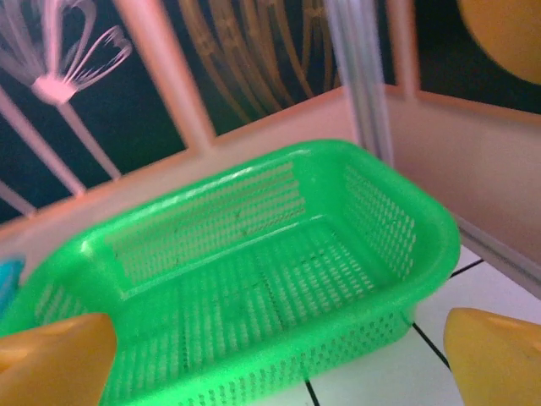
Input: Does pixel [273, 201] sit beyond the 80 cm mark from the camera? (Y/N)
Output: N
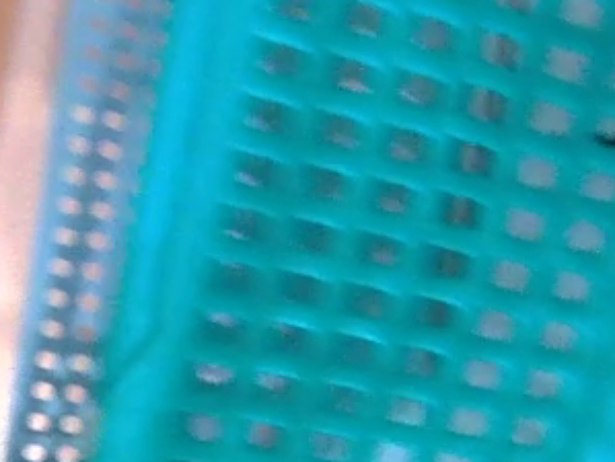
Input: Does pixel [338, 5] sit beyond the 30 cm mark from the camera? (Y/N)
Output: N
